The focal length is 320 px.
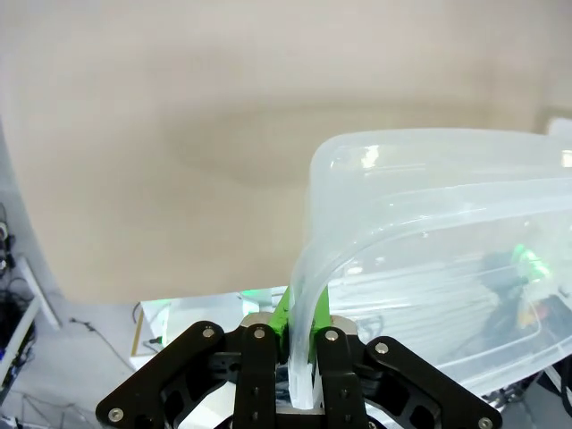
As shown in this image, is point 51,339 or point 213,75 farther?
point 51,339

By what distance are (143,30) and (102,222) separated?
0.642ft

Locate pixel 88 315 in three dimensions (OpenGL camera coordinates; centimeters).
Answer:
(-90.5, -44.8, -131.0)

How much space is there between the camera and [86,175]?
281 mm

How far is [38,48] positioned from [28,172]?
12.6cm

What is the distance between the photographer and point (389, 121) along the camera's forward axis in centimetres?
35.1

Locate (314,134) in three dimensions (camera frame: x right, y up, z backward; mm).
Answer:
(37, 92, -333)

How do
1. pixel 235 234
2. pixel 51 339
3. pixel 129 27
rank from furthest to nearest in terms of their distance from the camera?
1. pixel 51 339
2. pixel 235 234
3. pixel 129 27

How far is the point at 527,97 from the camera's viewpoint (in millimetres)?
390

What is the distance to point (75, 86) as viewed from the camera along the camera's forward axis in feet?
0.797

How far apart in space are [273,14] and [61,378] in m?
2.063

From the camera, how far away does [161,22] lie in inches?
9.62

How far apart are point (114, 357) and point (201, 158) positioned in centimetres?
158.0

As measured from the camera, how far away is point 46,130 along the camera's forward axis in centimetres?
25.0

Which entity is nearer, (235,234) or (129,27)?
(129,27)

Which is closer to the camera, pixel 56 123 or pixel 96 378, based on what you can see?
pixel 56 123

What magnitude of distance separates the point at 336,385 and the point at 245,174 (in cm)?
26.8

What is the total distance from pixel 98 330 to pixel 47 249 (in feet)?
4.371

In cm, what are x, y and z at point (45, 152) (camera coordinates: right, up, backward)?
(-23.1, 6.8, -25.7)

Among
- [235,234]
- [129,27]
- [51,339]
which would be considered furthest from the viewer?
[51,339]

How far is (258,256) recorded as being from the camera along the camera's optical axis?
1.228ft

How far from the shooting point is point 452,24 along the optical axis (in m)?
0.314

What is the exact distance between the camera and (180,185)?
315 millimetres
